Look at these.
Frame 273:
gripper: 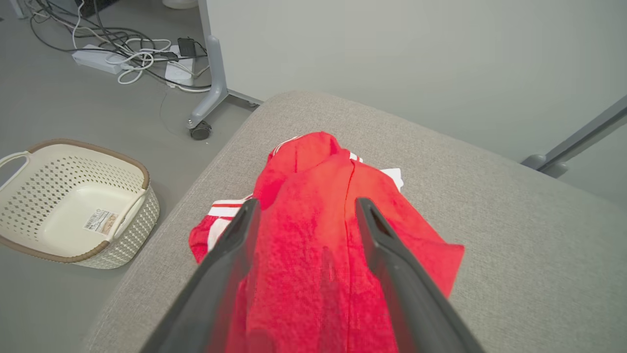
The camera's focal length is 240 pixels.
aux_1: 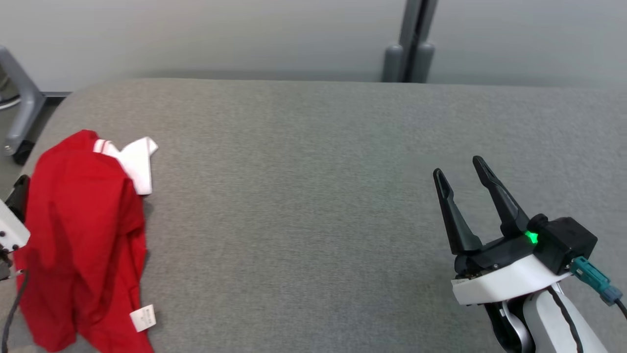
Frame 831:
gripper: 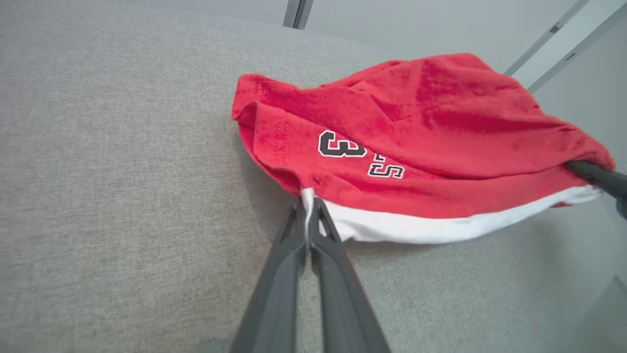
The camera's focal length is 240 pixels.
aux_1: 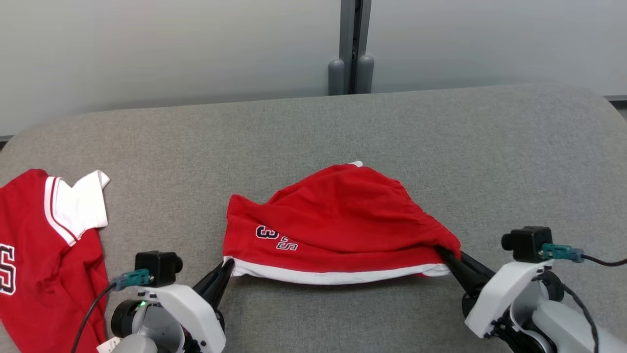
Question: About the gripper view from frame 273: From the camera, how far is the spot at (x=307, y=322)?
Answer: 0.140 meters

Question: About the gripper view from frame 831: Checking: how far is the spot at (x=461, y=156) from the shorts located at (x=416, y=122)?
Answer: 0.041 meters

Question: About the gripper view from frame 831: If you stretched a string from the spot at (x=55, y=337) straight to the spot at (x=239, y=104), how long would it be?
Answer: 0.147 meters

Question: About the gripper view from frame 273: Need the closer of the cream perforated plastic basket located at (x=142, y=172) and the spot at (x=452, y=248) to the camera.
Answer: The spot at (x=452, y=248)

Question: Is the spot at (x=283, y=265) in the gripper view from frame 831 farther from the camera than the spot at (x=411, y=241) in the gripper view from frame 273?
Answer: No

